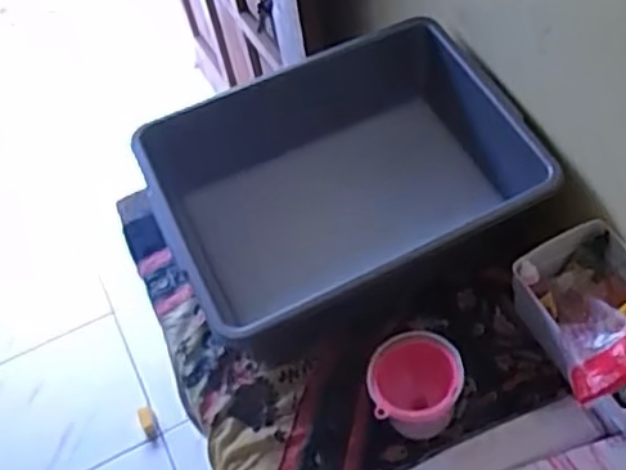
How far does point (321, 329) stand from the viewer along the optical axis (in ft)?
2.775

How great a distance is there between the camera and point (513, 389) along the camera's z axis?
0.793 metres

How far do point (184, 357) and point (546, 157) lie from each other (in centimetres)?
44.1

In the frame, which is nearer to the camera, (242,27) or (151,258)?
(151,258)

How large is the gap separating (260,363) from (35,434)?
0.871 metres

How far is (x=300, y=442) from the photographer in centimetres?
80.1

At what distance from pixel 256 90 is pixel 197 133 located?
86 mm

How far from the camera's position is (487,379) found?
31.76 inches

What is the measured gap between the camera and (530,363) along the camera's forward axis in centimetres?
80.1

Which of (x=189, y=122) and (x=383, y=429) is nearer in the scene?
(x=383, y=429)

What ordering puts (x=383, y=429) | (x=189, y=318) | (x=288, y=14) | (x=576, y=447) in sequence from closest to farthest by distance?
(x=576, y=447)
(x=383, y=429)
(x=189, y=318)
(x=288, y=14)

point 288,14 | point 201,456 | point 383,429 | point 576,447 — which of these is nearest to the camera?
point 576,447

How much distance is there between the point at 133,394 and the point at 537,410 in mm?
993

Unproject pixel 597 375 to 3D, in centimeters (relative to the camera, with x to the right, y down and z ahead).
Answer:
(23.6, 11.7, 64.2)

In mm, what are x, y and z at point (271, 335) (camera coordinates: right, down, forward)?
(-42, 105, 852)

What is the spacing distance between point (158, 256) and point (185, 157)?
0.121 meters

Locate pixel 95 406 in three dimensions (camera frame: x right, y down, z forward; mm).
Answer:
(-403, 322, 1582)

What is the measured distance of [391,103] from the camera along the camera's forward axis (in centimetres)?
98.0

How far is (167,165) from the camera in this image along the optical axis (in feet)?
3.165

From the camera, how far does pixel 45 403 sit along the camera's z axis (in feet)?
5.276

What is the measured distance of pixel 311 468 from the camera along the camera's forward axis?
30.88 inches

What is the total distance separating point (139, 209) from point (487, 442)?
505 millimetres

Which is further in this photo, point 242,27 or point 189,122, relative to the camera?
point 242,27
